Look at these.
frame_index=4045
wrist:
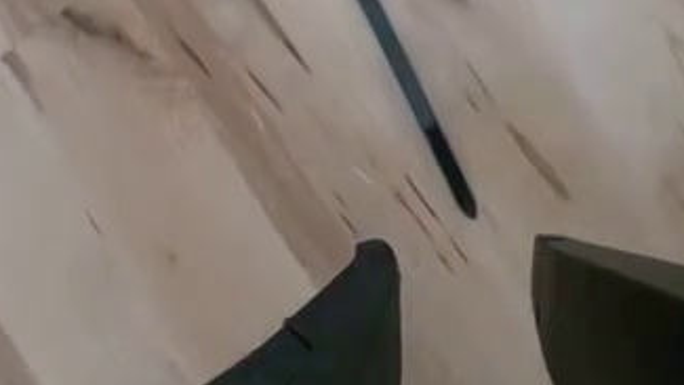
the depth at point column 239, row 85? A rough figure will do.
19 centimeters
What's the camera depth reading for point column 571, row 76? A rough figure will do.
17 centimeters
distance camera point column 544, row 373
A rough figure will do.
18 centimeters
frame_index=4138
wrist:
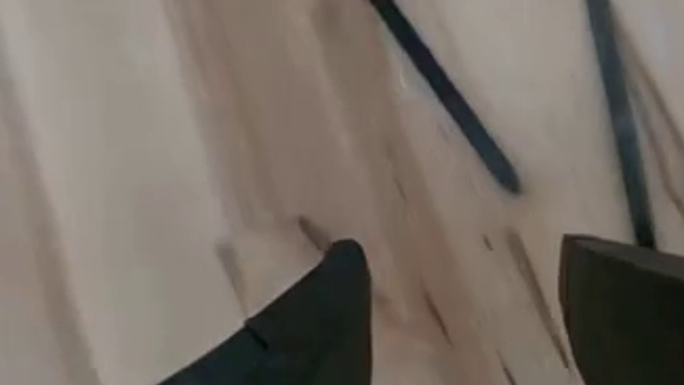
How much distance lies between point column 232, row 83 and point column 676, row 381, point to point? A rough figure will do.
13 centimeters
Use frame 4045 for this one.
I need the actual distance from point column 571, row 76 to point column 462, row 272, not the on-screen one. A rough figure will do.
6 centimeters
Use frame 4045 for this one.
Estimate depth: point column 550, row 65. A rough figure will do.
17 centimeters
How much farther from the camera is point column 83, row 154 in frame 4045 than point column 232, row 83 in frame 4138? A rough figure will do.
3 centimeters
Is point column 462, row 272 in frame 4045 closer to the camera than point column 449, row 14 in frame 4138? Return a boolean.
false
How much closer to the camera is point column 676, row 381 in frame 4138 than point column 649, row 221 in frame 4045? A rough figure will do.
9 centimeters
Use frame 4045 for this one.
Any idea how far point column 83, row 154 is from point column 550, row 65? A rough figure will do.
13 centimeters
